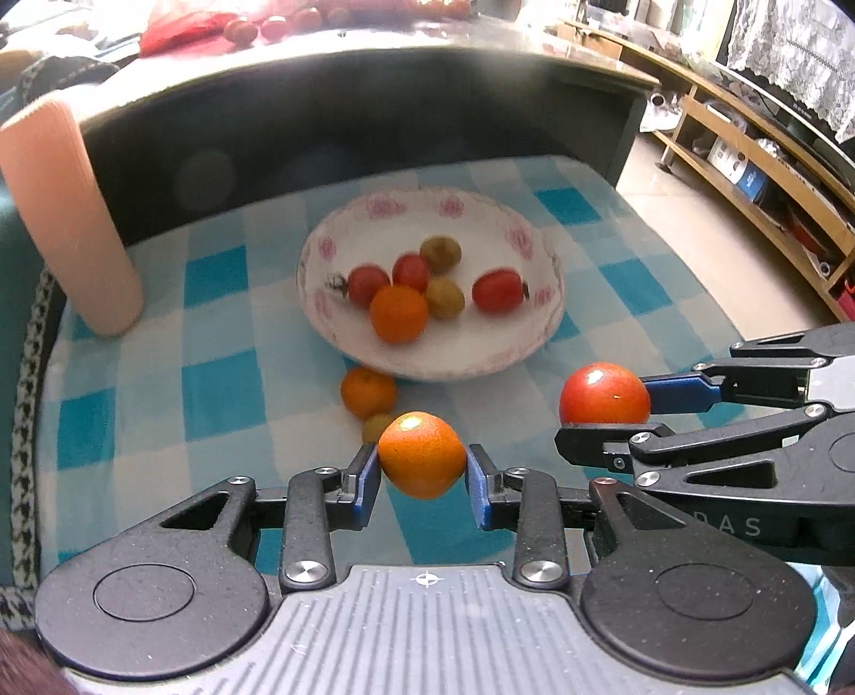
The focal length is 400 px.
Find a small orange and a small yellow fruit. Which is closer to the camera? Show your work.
Small orange: pixel (422, 457), depth ≈ 13.4 cm
Small yellow fruit: pixel (447, 300), depth ≈ 25.3 cm
Depths: 13.4 < 25.3
Closer: small orange
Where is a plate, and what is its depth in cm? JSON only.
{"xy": [384, 225], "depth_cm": 30.4}
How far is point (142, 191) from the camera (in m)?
0.262
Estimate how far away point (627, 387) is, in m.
0.158
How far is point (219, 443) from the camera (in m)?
0.212
